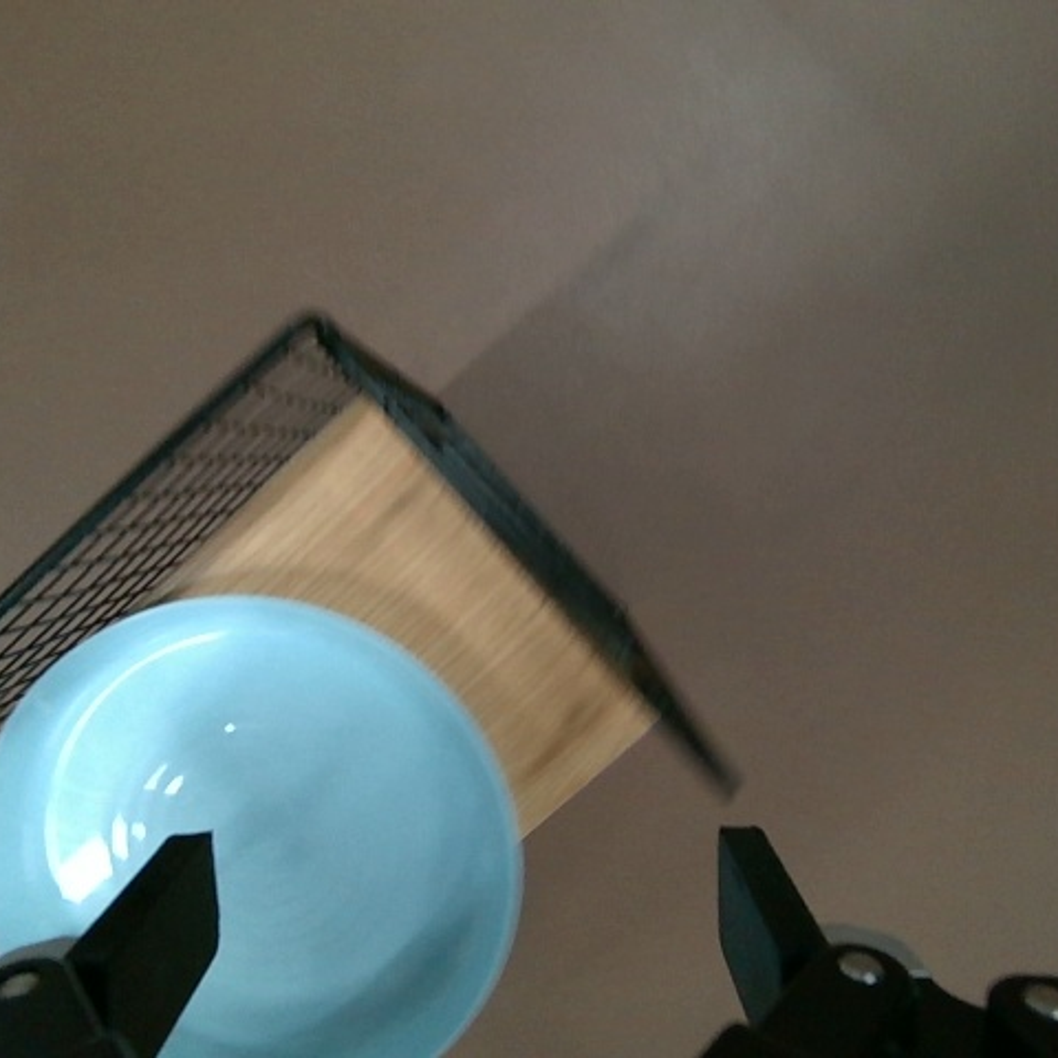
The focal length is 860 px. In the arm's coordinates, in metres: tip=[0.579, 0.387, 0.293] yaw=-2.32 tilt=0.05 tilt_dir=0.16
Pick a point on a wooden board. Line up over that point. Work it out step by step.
Wooden board: pixel (353, 530)
Spot straight below the gripper: (503, 675)
Offset right in the picture ≈ -0.050 m
Offset up in the picture ≈ 0.051 m
Picture right, in the arm's axes = (cos(yaw), sin(yaw)) = (cos(-2.32), sin(-2.32)) = (-0.681, -0.732)
Picture up, in the arm's axes = (-sin(yaw), cos(yaw)) = (0.732, -0.681)
Move = offset right × picture right + offset up × picture up = -0.050 × (-0.681, -0.732) + 0.051 × (0.732, -0.681) = (0.071, 0.002) m
Target = tip + move = (0.579, 0.387) + (0.071, 0.002) = (0.650, 0.389) m
Length of the move = √(0.071² + 0.002²) = 0.071 m
Lined up to begin with (within 0.02 m)? 0.071 ≥ 0.02, so no
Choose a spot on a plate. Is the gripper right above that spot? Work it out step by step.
Plate: pixel (270, 726)
Spot straight below the gripper: (503, 675)
Offset right in the picture ≈ -0.079 m
Offset up in the picture ≈ -0.015 m
Picture right, in the arm's axes = (cos(yaw), sin(yaw)) = (cos(-2.32), sin(-2.32)) = (-0.681, -0.732)
Picture up, in the arm's axes = (-sin(yaw), cos(yaw)) = (0.732, -0.681)
Move = offset right × picture right + offset up × picture up = -0.079 × (-0.681, -0.732) + (-0.015) × (0.732, -0.681) = (0.043, 0.068) m
Target = tip + move = (0.579, 0.387) + (0.043, 0.068) = (0.622, 0.455) m
Length of the move = √(0.043² + 0.068²) = 0.080 m
Lined up (within 0.02 m)? 0.080 ≥ 0.02, so no
